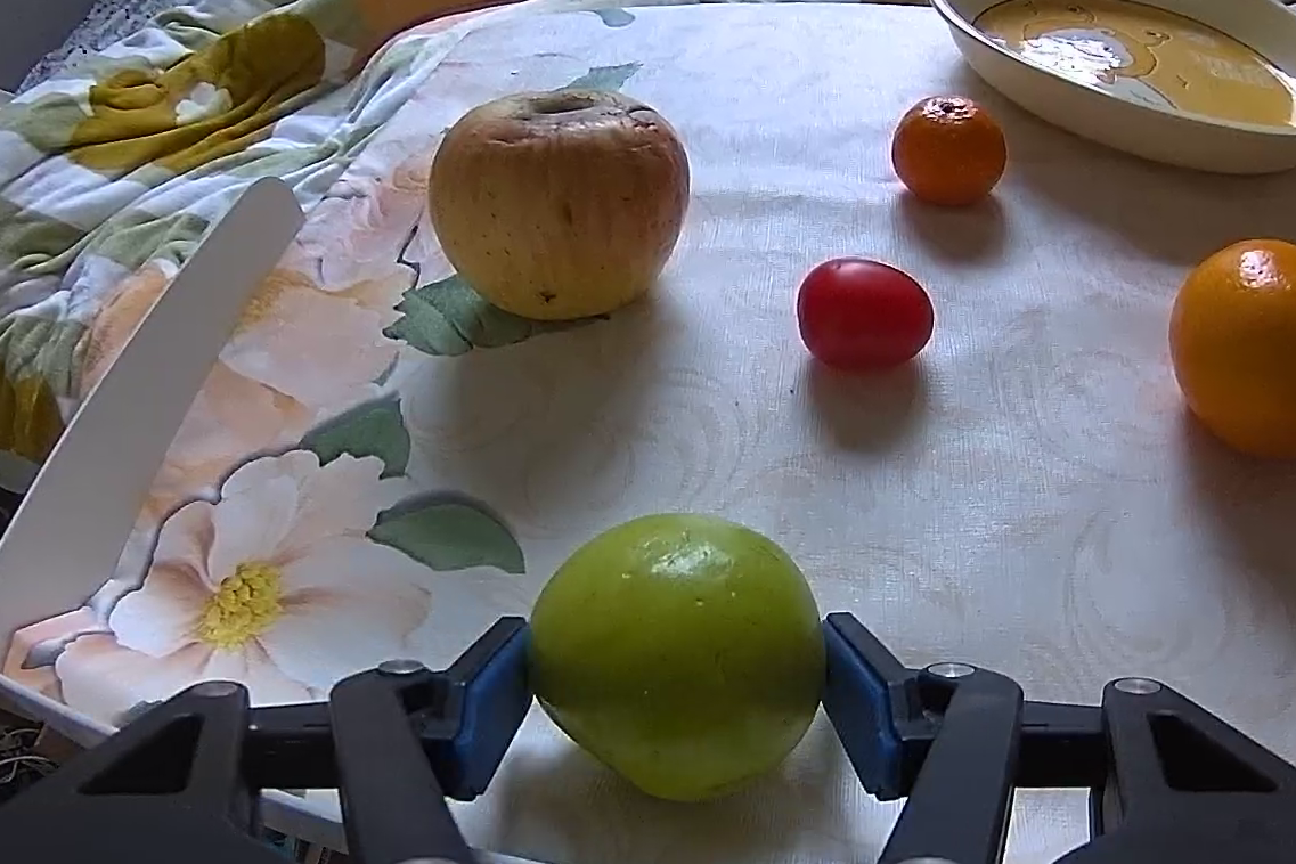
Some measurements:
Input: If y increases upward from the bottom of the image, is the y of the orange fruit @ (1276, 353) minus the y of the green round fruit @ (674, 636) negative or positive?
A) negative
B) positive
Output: B
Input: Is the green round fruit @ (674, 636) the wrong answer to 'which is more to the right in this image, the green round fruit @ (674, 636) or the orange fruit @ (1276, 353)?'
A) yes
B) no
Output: A
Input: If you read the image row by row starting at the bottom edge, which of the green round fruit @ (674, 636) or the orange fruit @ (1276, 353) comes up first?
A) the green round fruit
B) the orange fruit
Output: A
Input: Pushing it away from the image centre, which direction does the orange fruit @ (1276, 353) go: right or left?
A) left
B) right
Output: B
